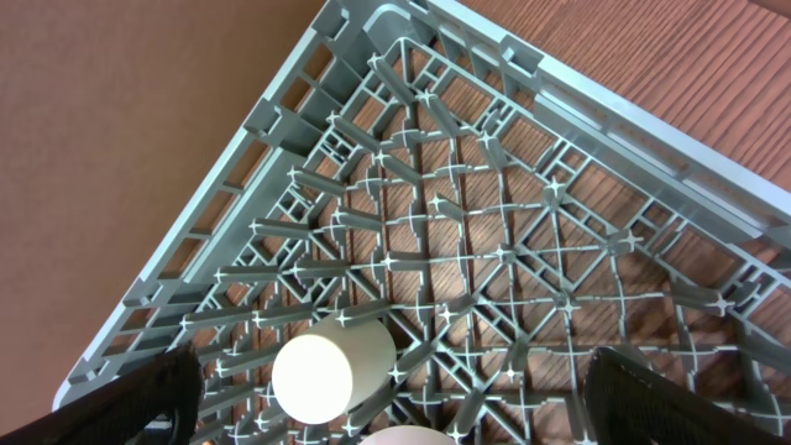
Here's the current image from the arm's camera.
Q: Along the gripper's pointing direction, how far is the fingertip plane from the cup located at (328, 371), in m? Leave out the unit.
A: 0.124
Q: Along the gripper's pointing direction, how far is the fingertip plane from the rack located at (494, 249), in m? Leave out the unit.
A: 0.222
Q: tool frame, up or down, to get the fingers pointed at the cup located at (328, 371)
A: down
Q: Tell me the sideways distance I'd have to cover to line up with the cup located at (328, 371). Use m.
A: left by 0.042
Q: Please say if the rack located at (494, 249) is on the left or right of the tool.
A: right
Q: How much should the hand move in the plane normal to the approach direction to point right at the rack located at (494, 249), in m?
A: right by 0.084; down by 0.088
